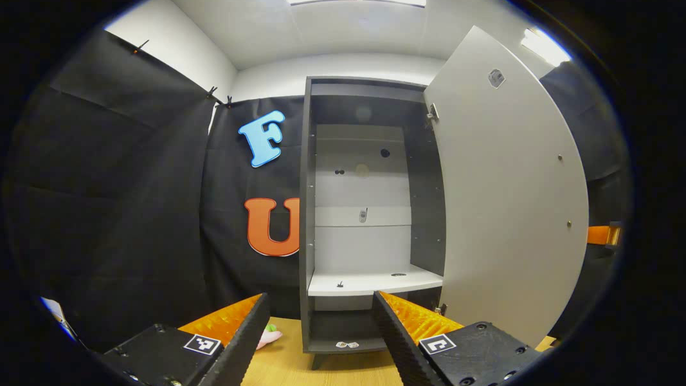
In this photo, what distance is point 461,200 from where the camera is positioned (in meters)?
0.392

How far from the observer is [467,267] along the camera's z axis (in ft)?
1.105

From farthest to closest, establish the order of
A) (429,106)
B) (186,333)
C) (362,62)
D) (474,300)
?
(362,62), (429,106), (474,300), (186,333)

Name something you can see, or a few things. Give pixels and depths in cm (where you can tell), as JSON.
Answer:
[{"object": "plush toy", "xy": [267, 336]}, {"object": "cabinet", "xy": [366, 228], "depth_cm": 68.5}, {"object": "white shelf", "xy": [366, 283], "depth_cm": 44.4}]

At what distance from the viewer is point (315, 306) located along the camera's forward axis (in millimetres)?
615

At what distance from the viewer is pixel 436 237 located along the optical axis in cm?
50.1

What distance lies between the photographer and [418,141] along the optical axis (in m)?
0.629

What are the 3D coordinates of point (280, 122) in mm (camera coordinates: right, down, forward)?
(-329, -438, 1019)

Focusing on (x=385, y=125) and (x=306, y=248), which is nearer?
(x=306, y=248)

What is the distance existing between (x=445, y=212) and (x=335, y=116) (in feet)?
1.663

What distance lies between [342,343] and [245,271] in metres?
0.623

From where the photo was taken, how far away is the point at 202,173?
87.6 centimetres

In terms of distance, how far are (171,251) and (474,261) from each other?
1057 mm

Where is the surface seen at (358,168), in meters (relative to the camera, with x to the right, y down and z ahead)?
(0.056, -0.101, 0.732)

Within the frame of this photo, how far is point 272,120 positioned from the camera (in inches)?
39.93

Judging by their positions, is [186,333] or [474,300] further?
[474,300]

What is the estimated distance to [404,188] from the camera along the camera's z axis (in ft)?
2.374

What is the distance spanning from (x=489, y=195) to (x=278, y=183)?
84.3 centimetres
